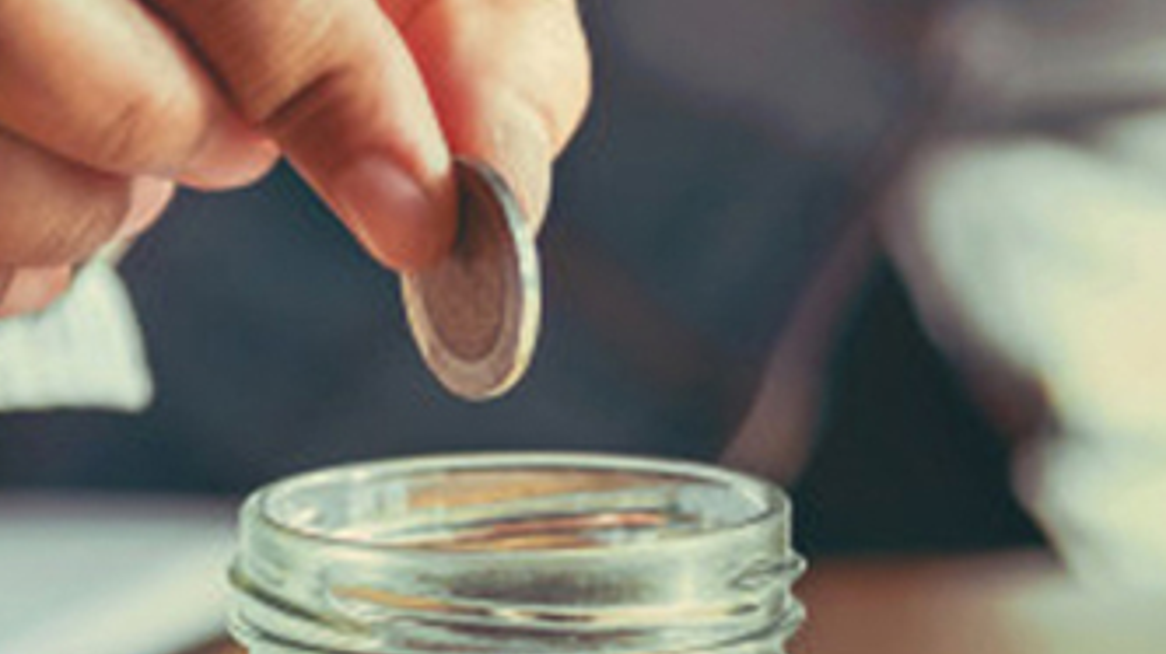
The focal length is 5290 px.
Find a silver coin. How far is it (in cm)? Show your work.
Pixel: (477, 292)
Edges: (470, 396), (488, 166)
Size in pixels = sqrt((488 - 470)^2 + (396 - 166)^2) = 231 px
Real size: about 2.5 cm
Distance = focal length * real size / size in pixels = 5290 * 2.5 / 231 = 57.3 cm
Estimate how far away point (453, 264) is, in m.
0.571
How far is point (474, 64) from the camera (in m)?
0.594
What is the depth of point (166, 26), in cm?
57.2
